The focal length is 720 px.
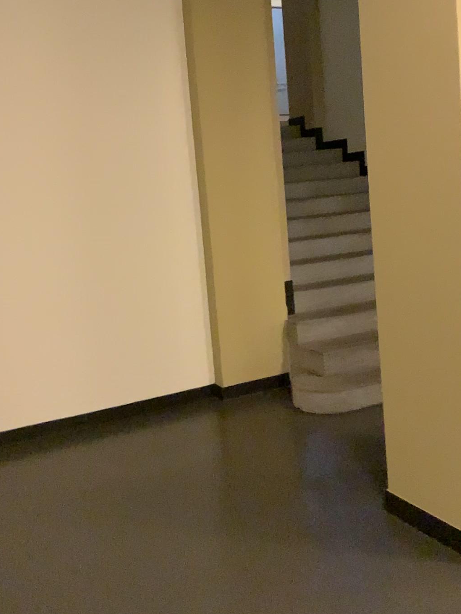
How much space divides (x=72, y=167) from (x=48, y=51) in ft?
2.31

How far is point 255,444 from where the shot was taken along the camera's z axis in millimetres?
4081

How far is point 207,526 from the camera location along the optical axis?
3.16 metres

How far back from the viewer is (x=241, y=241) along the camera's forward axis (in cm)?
491

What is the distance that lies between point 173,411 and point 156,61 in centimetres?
228

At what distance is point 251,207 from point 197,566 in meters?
2.68

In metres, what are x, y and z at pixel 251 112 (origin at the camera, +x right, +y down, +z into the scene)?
(0.15, -1.32, 4.82)

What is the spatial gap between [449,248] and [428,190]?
0.77 feet

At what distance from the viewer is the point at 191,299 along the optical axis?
4.91 meters

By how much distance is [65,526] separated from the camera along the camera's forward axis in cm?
326

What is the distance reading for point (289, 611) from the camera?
2.52 meters

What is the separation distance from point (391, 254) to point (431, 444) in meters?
0.76

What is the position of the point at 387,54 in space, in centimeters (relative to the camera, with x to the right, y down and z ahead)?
(60, -97, 270)

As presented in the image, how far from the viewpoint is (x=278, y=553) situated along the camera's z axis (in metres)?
2.89

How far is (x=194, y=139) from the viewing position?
4.73 m

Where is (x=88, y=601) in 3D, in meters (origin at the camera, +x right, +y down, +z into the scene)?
(-0.50, 1.04, 2.67)

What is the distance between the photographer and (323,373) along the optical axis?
4.65 meters

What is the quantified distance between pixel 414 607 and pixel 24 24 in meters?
3.67
